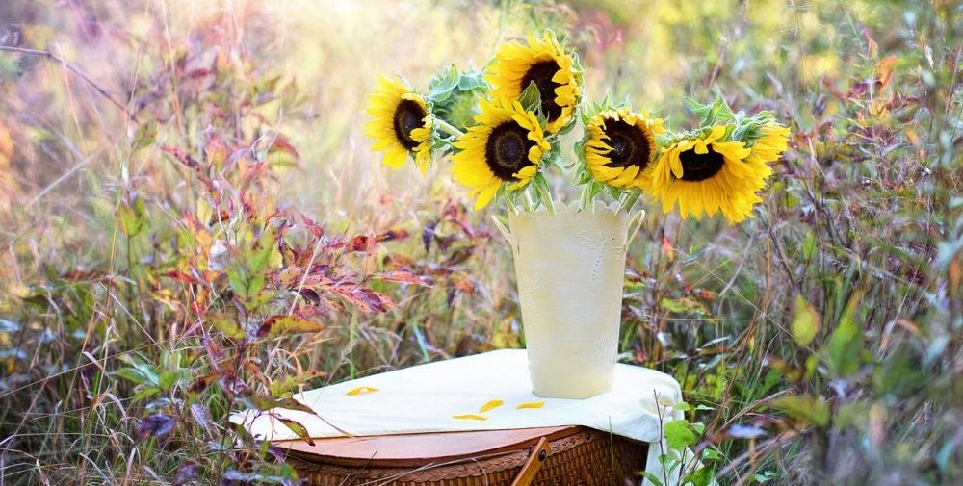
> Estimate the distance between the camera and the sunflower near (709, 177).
153 centimeters.
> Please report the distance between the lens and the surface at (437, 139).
157 centimeters.
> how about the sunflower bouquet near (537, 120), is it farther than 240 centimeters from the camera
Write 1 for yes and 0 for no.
0
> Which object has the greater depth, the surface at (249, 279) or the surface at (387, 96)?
The surface at (387, 96).
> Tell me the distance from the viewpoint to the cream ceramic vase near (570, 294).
160 centimeters.
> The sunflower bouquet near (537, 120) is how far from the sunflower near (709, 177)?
20 centimeters.
